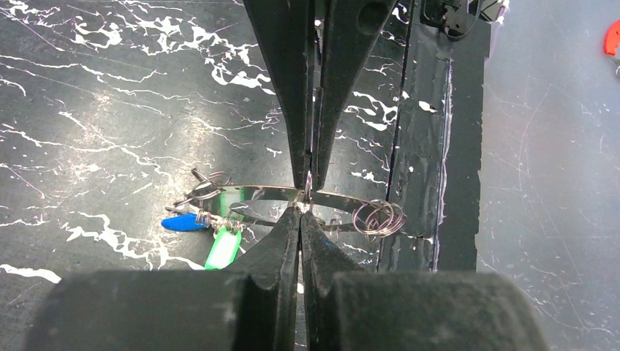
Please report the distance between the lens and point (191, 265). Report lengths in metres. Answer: Close to 0.277 metres.
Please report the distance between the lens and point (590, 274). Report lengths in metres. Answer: Close to 0.400 metres.
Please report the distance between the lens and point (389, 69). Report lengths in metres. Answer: Close to 0.396 metres.
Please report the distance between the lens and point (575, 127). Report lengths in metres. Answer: Close to 0.466 metres.
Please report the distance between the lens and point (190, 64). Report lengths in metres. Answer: Close to 0.325 metres.
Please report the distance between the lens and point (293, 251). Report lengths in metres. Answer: Close to 0.096 metres.
